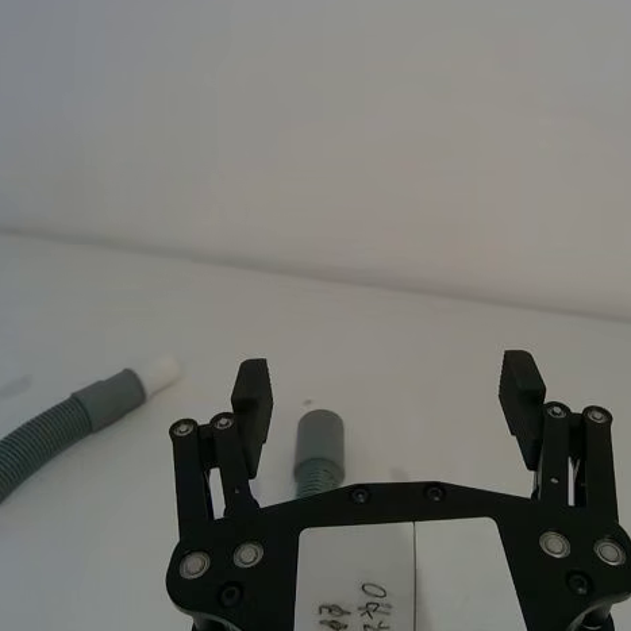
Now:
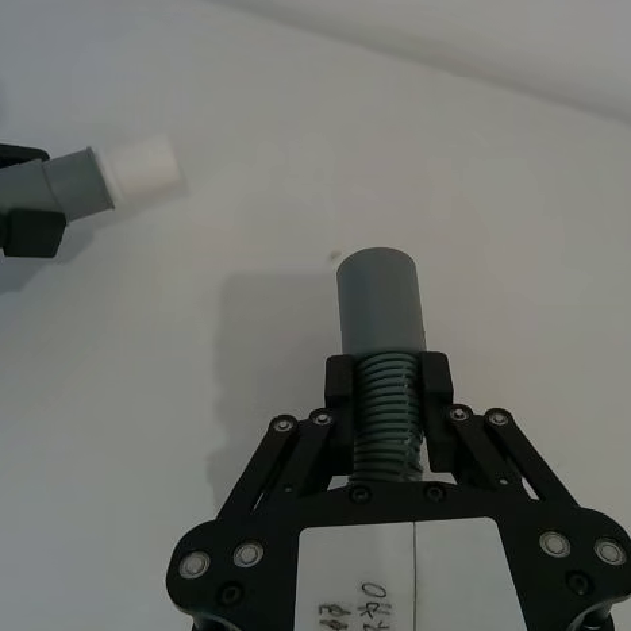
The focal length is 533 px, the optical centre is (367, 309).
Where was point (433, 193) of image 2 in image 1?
[369, 359]
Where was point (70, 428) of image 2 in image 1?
[138, 523]
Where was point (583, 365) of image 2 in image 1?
[479, 449]
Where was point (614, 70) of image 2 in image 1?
[477, 274]
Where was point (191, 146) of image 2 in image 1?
[206, 348]
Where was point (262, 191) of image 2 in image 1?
hidden
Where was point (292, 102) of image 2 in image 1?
[271, 315]
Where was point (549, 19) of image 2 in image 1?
[429, 249]
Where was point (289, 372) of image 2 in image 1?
[284, 474]
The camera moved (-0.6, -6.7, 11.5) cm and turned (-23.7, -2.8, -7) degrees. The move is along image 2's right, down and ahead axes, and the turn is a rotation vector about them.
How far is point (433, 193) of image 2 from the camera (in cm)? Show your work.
In image 1: (369, 359)
Lens distortion: small
With the camera's turn undone = (369, 359) rotated by (23.7, 2.8, 7) degrees = (404, 134)
Parallax in y = 134 - 193 = -59 px
Pixels from centre = 134 - 309 = -175 px
Depth = (focal length · move down - pixels from centre · move ahead) / parallax = (533 · (-6.7) - (-175) · 11.5) / (-59) = (-3571.1 - (-2012.5)) / (-59) = -1558.6 / (-59) = 26.4 cm
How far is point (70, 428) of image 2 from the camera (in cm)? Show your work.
In image 1: (138, 523)
Lens distortion: small
With the camera's turn undone = (138, 523) rotated by (23.7, 2.8, 7) degrees = (172, 266)
Parallax in y = 266 - 428 = -162 px
Pixels from centre = 266 - 309 = -43 px
Depth = (focal length · move down - pixels from centre · move ahead) / parallax = (533 · (-6.7) - (-43) · 11.5) / (-162) = (-3571.1 - (-494.5)) / (-162) = -3076.6 / (-162) = 19.0 cm
